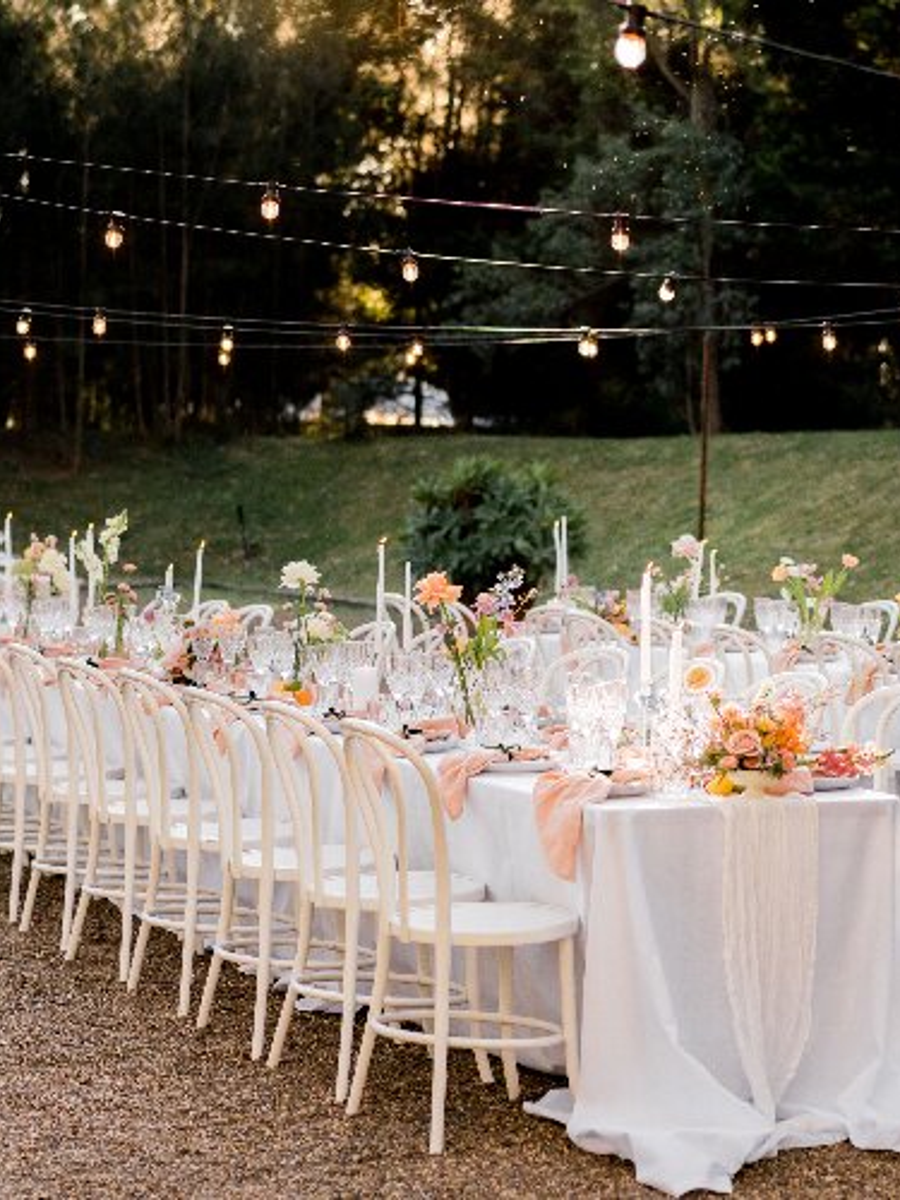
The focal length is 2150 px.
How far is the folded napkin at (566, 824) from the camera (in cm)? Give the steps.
Opposite edges: (532, 789), (653, 789)
True size ≈ 26.9 cm
Apparent size = 653 - 532 = 121 px
Depth = focal length × true size / apparent size = 2150 × 26.9 / 121 = 478.0 cm
